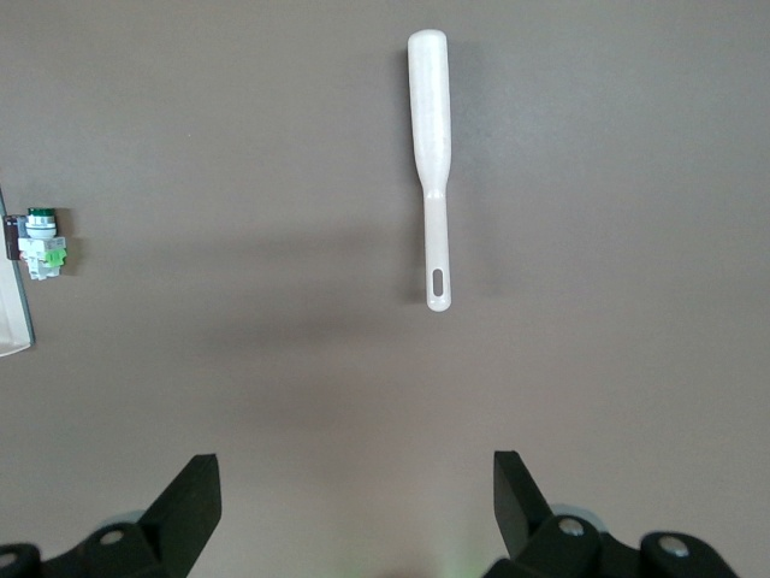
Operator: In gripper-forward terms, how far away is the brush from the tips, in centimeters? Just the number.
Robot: 33.2
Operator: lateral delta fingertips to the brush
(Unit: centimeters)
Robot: 5.9 to the right
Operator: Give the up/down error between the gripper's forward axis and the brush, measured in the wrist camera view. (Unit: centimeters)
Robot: 17.0 up
